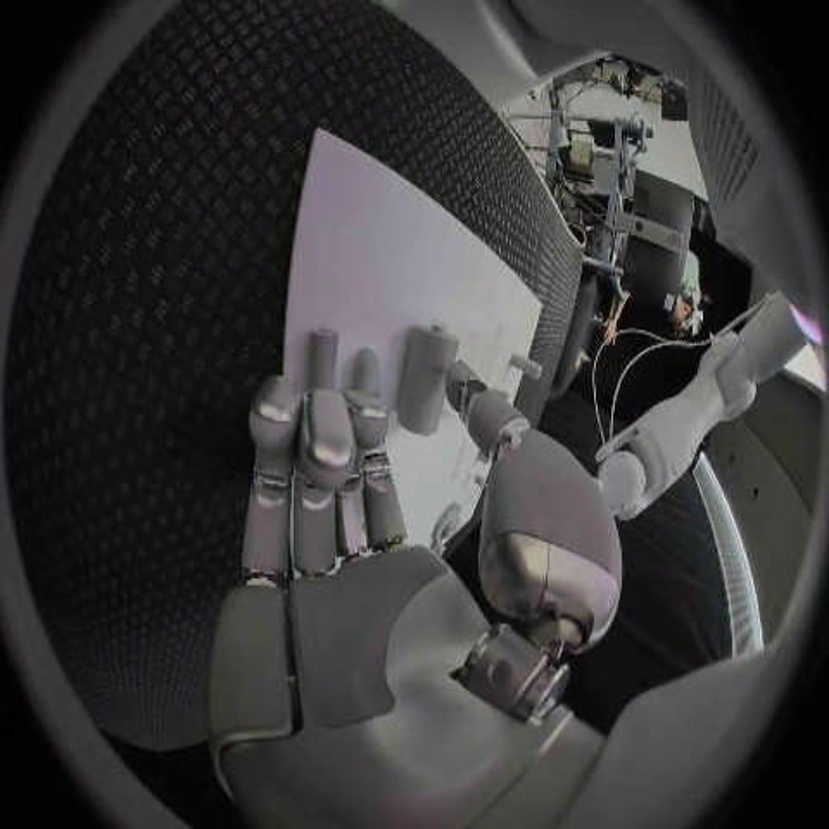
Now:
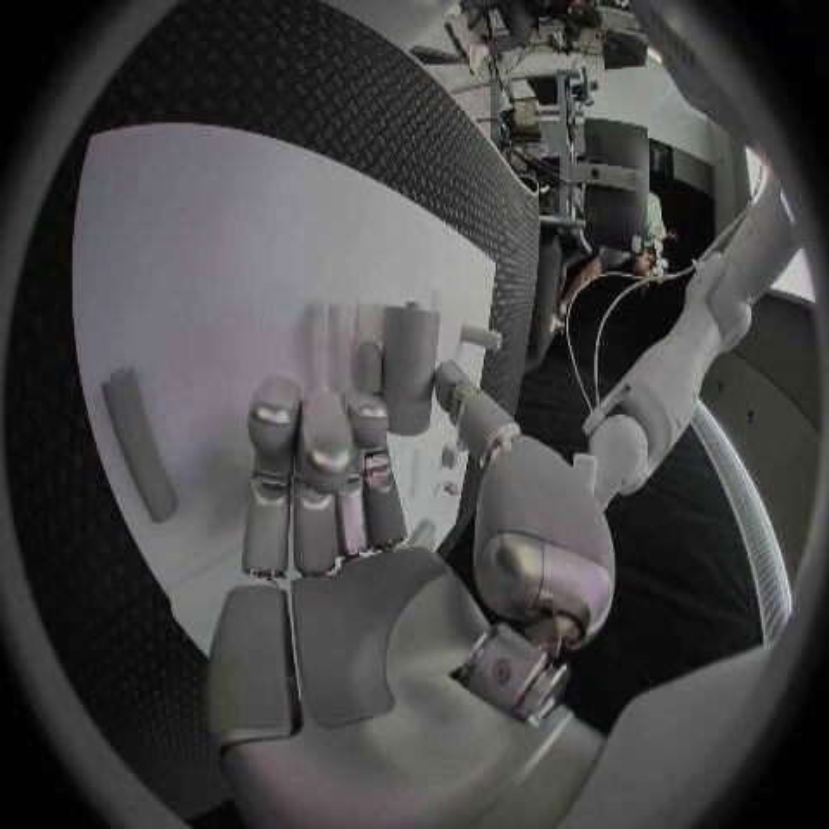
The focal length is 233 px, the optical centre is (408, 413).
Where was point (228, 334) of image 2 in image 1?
[379, 322]
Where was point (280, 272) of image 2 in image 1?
[416, 289]
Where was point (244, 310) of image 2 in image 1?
[391, 308]
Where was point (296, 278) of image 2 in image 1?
[424, 296]
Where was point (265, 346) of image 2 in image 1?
[398, 337]
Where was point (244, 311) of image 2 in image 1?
[391, 310]
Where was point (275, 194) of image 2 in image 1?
[422, 232]
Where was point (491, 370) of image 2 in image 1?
[522, 391]
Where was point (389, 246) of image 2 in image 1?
[477, 283]
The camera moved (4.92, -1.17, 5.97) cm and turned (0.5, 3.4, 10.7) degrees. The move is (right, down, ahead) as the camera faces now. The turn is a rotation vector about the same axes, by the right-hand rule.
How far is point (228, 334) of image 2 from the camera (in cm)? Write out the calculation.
In image 1: (379, 322)
Lens distortion: too large to triangulate
Depth by eye ≈ 8.9 cm
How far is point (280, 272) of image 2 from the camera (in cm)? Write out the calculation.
In image 1: (416, 289)
Lens distortion: too large to triangulate
Depth by eye ≈ 10.1 cm
